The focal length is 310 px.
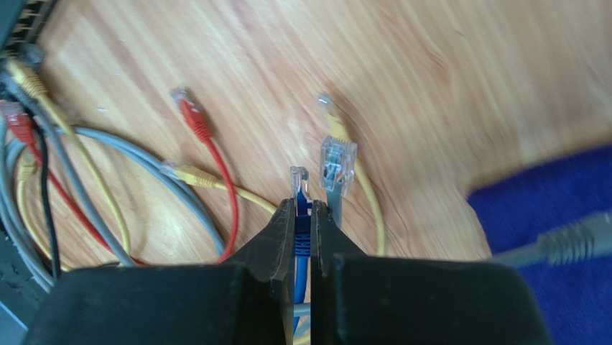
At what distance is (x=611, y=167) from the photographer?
0.174 m

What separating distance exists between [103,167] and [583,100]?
14.29 inches

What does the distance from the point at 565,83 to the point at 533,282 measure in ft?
0.425

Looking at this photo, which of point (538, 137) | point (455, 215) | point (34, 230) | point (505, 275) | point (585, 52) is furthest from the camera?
point (34, 230)

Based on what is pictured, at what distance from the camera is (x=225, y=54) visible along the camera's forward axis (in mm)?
214

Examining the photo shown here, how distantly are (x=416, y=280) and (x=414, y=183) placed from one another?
0.636 feet

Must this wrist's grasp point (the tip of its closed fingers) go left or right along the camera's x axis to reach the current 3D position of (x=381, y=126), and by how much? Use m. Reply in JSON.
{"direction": "right", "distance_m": 0.053}

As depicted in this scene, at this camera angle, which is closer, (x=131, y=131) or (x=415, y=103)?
(x=415, y=103)

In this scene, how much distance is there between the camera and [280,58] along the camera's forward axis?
8.08 inches

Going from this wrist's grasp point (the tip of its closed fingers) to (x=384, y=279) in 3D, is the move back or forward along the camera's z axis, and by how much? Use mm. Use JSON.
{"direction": "back", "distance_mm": 116}

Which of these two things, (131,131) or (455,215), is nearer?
(455,215)

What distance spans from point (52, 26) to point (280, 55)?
0.616ft

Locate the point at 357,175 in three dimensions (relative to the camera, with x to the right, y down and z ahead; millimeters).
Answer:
(39, 3, 220)

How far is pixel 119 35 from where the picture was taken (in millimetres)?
229

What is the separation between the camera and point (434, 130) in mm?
198

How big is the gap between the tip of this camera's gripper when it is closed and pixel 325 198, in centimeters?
8.9

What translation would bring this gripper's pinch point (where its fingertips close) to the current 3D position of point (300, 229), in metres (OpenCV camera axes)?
(0.000, 0.003, -0.041)

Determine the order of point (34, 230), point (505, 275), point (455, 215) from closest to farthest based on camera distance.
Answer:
point (505, 275)
point (455, 215)
point (34, 230)

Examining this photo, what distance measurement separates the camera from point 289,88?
0.695ft

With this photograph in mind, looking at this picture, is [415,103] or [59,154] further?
[59,154]

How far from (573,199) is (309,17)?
0.195 metres

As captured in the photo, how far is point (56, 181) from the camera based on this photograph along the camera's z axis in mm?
305

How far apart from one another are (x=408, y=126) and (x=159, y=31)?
18.6 centimetres

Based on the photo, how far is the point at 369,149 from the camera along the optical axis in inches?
8.44

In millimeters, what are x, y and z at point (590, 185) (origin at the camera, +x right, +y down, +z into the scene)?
(168, 9, 179)

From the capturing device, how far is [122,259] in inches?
12.05

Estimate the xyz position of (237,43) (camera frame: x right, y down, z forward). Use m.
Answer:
(-0.044, -0.086, 0.209)
